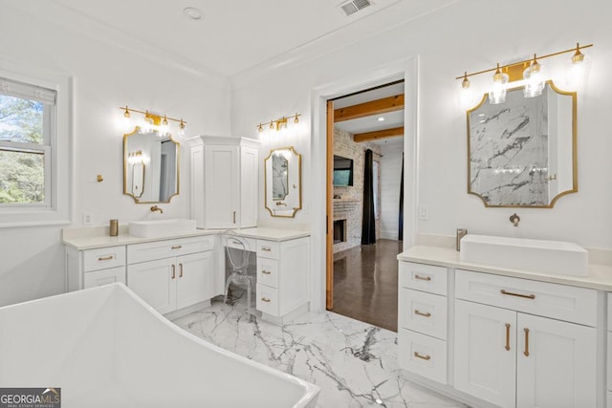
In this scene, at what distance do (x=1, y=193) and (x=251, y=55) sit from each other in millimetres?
2644

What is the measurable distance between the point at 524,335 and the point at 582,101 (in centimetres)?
147

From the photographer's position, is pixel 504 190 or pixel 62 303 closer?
pixel 62 303

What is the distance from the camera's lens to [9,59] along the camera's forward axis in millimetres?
2244

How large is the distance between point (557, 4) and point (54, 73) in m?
3.91

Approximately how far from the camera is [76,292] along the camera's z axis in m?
1.72

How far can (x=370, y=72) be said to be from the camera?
2611 millimetres

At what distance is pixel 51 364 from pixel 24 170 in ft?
5.95

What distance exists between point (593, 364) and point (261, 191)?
3.07 metres

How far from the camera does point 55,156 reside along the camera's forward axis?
251 cm

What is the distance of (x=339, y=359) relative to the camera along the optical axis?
2.16 m

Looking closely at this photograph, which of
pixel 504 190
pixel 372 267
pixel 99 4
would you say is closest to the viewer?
pixel 504 190

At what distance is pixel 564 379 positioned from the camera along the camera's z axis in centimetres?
139

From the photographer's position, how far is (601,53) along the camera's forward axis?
67.0 inches

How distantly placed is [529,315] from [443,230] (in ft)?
2.74

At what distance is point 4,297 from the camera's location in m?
2.25

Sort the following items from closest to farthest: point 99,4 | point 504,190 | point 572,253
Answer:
point 572,253 → point 504,190 → point 99,4

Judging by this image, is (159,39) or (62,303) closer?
(62,303)

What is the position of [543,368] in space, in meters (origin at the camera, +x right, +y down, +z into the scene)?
(1.22, 0.85, 1.44)

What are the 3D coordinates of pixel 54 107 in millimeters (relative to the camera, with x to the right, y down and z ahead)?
(-2249, -865, 2508)

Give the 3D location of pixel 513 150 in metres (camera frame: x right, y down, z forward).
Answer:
(1.45, -0.37, 1.96)

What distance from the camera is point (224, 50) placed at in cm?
311
